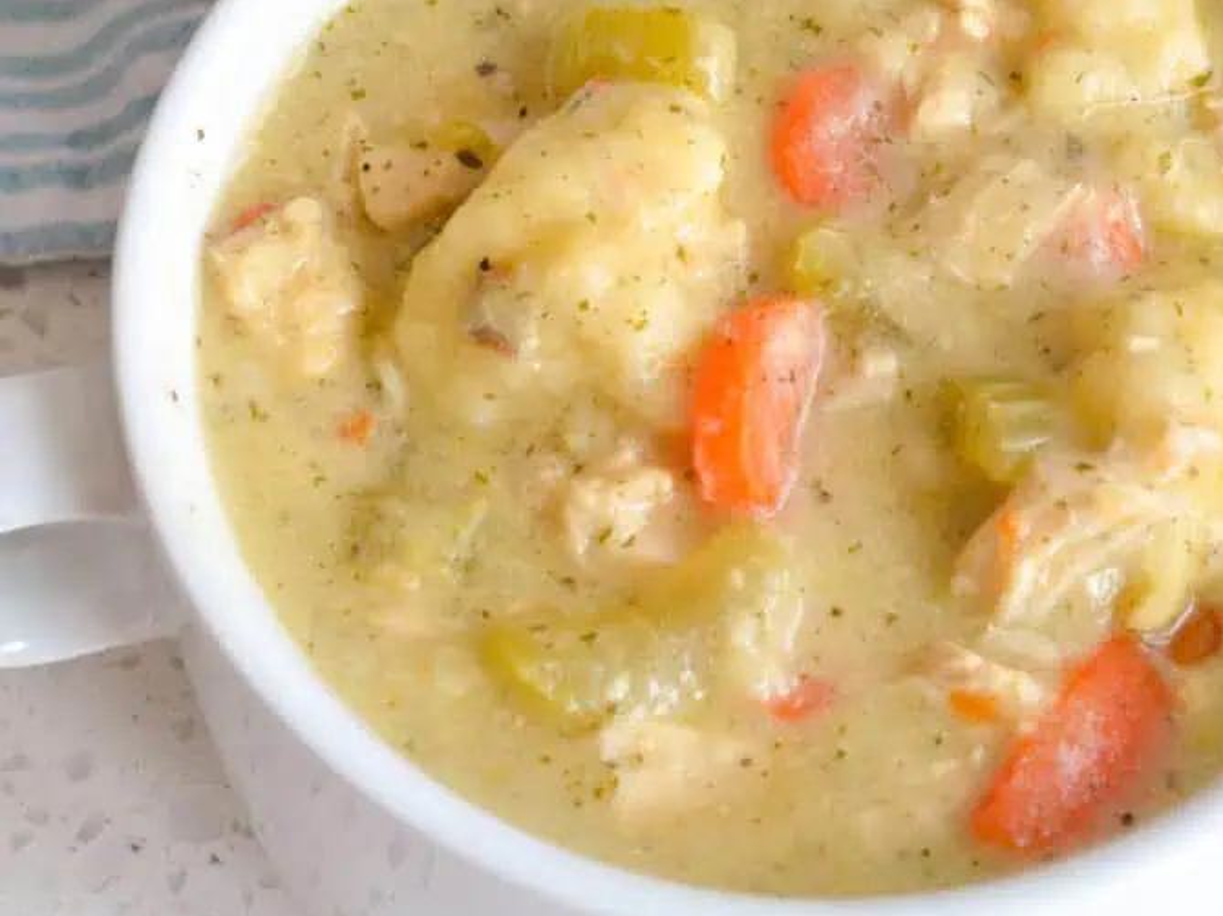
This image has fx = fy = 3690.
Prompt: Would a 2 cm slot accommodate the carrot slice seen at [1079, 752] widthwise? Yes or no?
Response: yes

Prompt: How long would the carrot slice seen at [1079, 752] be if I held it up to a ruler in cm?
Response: It comes to about 2.1 cm.

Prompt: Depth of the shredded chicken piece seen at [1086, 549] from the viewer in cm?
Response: Looks like 32.3 cm.

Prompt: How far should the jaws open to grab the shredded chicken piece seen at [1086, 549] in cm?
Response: 1.6 cm wide.

